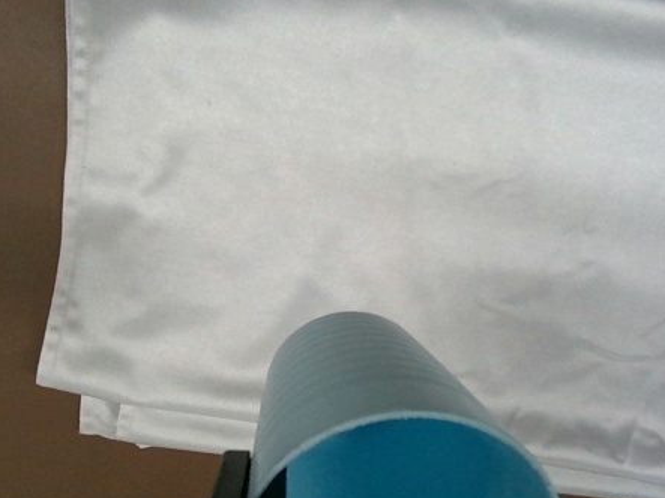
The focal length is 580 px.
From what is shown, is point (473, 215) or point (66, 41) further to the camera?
point (473, 215)

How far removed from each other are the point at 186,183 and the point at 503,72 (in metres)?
0.215

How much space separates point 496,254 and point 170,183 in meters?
0.226

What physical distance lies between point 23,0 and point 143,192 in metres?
0.137

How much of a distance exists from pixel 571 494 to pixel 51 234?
1.415 ft

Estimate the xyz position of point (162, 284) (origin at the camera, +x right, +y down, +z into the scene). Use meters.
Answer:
(-0.117, 0.024, 0.392)

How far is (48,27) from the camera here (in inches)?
14.11

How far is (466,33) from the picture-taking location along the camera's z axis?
37.5 cm

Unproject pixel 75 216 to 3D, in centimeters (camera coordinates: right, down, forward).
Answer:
(-17.3, -2.2, 38.1)

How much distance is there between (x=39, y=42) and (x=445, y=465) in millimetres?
345

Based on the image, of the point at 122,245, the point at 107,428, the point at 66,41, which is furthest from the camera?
the point at 107,428

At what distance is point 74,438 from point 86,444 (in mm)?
10

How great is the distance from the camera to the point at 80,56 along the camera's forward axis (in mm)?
354

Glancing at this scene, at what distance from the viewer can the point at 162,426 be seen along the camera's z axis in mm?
410

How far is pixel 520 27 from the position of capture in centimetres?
37.7

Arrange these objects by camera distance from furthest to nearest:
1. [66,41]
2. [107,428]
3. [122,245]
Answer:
[107,428] → [122,245] → [66,41]

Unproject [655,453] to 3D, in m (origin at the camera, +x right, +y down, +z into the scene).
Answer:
(0.244, 0.156, 0.448)

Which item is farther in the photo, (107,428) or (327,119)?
(107,428)

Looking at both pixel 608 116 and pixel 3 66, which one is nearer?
pixel 3 66

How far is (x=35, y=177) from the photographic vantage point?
0.376m

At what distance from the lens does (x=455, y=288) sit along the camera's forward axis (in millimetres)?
413

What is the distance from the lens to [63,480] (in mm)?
424

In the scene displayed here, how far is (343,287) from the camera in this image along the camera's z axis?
404 mm
